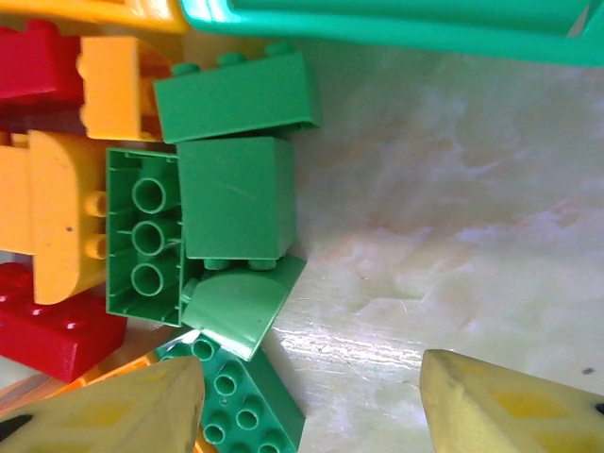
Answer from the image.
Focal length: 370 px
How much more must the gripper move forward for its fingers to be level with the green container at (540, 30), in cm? 3.7 cm
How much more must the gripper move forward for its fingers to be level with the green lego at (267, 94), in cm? 4.6 cm
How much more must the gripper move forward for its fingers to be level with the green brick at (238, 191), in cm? 4.1 cm
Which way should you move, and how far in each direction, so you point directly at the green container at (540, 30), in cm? right by 5.9 cm; up by 7.9 cm
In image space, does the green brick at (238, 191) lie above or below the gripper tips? above
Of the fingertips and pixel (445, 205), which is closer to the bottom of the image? the fingertips
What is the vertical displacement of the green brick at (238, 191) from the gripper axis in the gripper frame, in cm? up by 3.4 cm
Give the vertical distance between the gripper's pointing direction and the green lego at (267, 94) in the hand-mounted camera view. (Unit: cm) up by 6.2 cm
